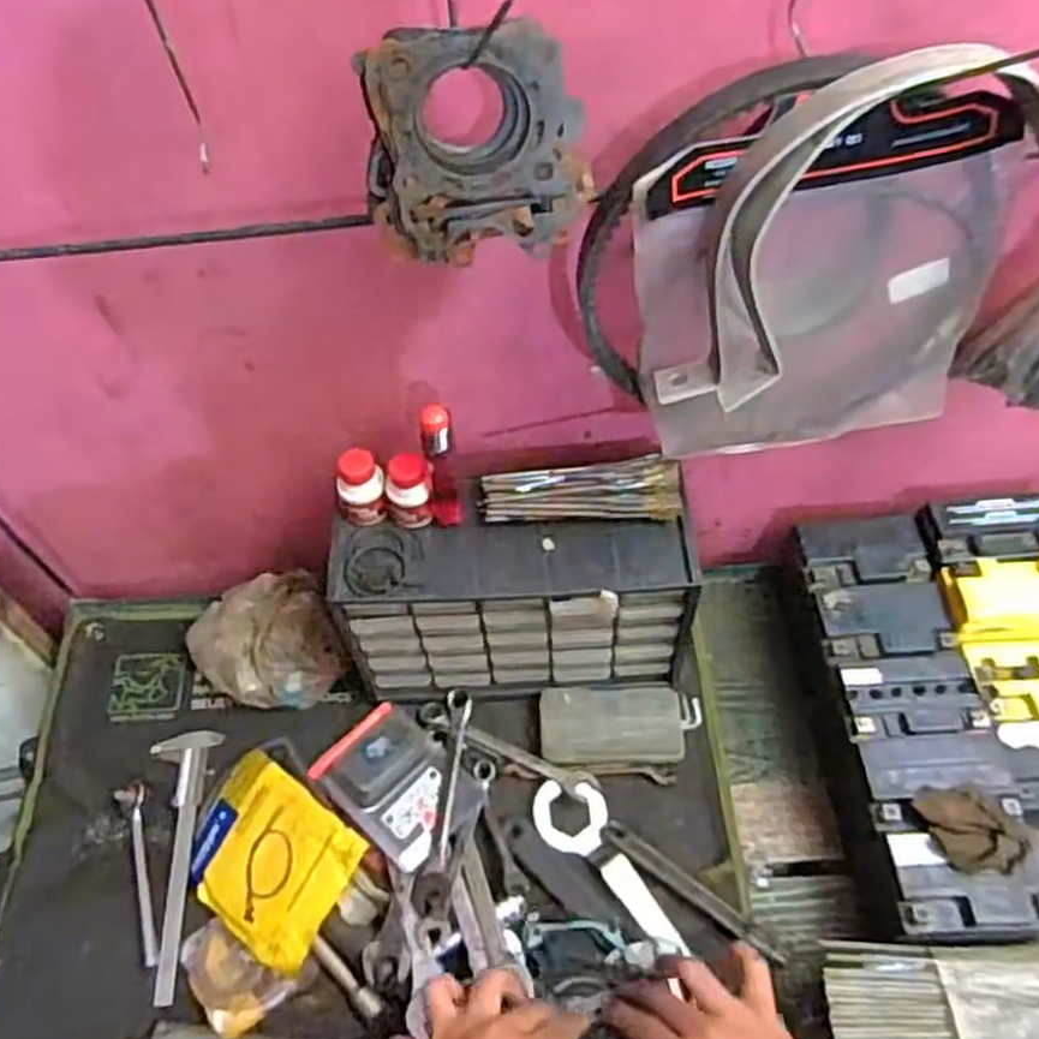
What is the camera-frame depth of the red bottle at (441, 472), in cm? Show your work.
Opposite edges: (433, 403), (448, 527)
Actual size parallel to the image plane ~ 10.0 cm
Size in pixels = sqrt((448 - 433)**2 + (527 - 403)**2) = 125 px
Focal length ~ 900 px
Distance = focal length * actual size / size in pixels = 900 * 10.0 / 125 = 72.0 cm
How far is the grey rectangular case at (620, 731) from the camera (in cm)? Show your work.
Opposite edges: (538, 732), (686, 727)
Actual size parallel to the image plane ~ 13.8 cm
Size in pixels = sqrt((686 - 538)**2 + (732 - 727)**2) = 148 px
Distance = focal length * actual size / size in pixels = 900 * 13.8 / 148 = 83.9 cm
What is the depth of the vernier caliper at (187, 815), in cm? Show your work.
Opposite edges: (206, 730), (154, 1009)
Actual size parallel to the image plane ~ 25.9 cm
Size in pixels = sqrt((206 - 154)**2 + (1009 - 730)**2) = 284 px
Distance = focal length * actual size / size in pixels = 900 * 25.9 / 284 = 82.1 cm
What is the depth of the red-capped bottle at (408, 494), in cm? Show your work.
Opposite edges: (407, 452), (411, 528)
Actual size parallel to the image plane ~ 6.3 cm
Size in pixels = sqrt((411 - 407)**2 + (528 - 452)**2) = 76 px
Distance = focal length * actual size / size in pixels = 900 * 6.3 / 76 = 74.6 cm
